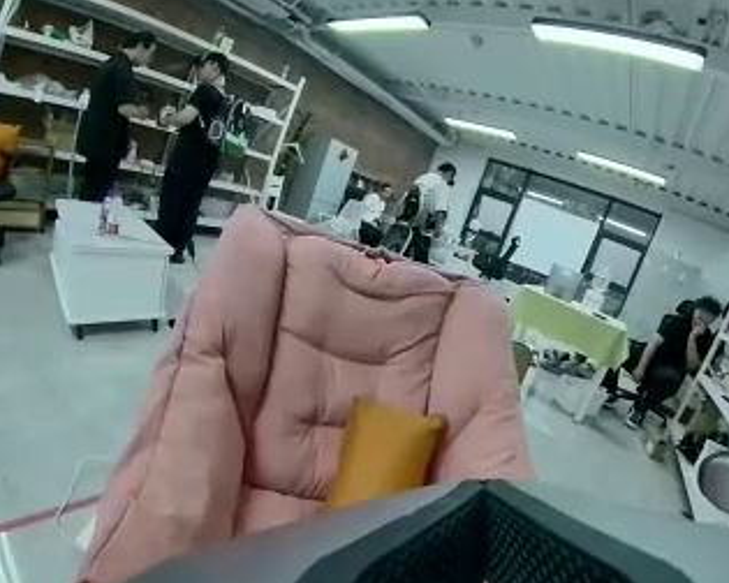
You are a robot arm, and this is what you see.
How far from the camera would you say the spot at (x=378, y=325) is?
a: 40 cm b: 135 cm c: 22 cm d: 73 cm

d

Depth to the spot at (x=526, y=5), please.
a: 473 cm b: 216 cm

b

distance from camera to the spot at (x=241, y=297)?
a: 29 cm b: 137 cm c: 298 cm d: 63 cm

d

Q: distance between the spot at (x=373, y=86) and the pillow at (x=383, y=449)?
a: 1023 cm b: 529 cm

b

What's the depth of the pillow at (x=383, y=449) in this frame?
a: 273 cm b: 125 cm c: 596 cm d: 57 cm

d

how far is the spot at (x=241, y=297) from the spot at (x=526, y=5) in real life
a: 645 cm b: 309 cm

b

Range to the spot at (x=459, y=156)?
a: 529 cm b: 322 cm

a

